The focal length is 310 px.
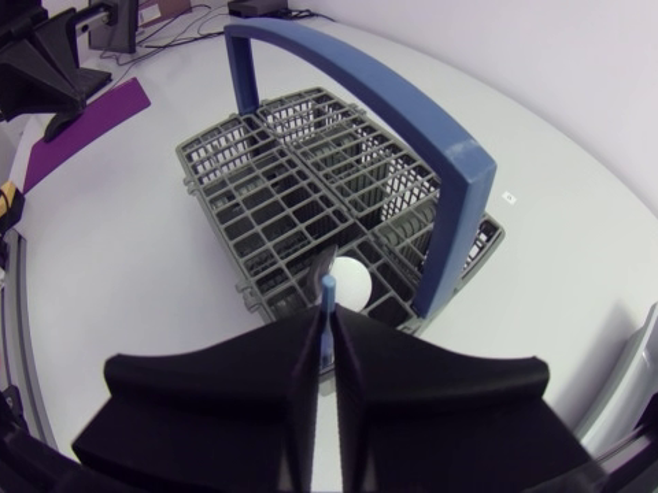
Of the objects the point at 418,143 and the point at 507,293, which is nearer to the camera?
the point at 418,143

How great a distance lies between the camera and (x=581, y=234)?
309mm

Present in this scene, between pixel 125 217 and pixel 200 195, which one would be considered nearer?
pixel 200 195

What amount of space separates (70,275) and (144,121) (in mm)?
325

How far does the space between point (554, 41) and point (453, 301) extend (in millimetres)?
494

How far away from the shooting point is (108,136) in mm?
465

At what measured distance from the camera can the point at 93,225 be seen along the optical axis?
13.58 inches

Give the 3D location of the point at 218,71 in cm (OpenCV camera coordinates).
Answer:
(-23.9, -37.3, 56.4)

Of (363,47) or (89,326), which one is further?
(363,47)

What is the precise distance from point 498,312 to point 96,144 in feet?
2.272

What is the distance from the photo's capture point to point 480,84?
508mm

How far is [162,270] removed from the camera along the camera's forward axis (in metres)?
0.305

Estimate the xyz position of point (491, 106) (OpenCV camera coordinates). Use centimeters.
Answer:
(29.1, -24.8, 46.2)

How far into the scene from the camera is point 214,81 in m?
0.537

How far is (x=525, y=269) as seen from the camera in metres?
0.290

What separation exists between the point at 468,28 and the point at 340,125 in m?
0.495

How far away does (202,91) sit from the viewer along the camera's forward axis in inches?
20.40

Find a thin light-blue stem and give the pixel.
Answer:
(326,293)
